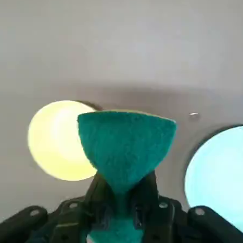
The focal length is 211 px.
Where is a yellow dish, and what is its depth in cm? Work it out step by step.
Position in the image: (59, 140)
Endpoints: (61, 101), (61, 179)
Size in pixels = 179 - 101 = 78 px
Real size ≈ 11.6 cm
Depth = focal length · real size / size in pixels = 211 · 11.6 / 78 = 31.4 cm
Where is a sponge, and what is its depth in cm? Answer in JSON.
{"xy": [126, 145], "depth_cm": 12.0}
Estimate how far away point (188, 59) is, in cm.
30.9
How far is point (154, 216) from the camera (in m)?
0.093
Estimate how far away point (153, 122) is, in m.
0.123
